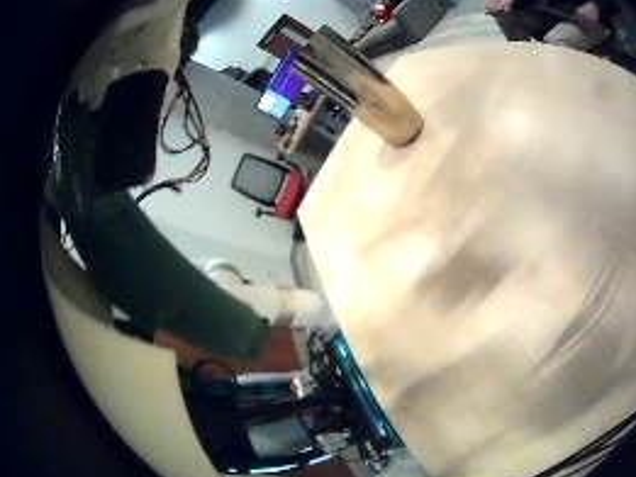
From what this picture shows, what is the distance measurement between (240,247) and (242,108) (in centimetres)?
162.2

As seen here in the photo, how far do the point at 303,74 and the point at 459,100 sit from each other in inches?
11.97

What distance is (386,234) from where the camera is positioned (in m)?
0.33

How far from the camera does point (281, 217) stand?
1.79 metres

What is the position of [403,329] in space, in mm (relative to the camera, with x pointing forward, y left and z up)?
(254, -126, -150)

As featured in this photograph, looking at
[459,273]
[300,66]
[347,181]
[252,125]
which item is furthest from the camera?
[252,125]

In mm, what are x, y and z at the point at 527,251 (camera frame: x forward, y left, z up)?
(120, -234, -26)

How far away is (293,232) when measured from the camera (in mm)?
2475

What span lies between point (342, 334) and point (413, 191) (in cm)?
38.4

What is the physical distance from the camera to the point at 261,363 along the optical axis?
58.19 inches

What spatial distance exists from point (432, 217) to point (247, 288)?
1.281 ft

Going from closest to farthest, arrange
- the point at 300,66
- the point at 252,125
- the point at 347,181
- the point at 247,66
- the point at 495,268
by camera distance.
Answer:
the point at 495,268, the point at 300,66, the point at 347,181, the point at 252,125, the point at 247,66

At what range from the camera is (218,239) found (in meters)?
1.80

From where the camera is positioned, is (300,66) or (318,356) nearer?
(300,66)

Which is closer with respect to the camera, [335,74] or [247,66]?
[335,74]

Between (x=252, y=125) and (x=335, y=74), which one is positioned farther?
(x=252, y=125)

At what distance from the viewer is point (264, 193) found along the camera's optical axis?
1929 millimetres

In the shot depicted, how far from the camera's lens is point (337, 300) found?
41.5 centimetres

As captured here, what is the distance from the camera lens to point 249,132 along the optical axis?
2065mm

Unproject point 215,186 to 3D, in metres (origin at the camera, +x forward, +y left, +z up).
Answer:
(1.887, 1.141, 0.527)

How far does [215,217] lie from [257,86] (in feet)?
7.44

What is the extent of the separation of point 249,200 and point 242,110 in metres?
1.11

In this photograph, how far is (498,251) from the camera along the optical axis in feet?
0.50
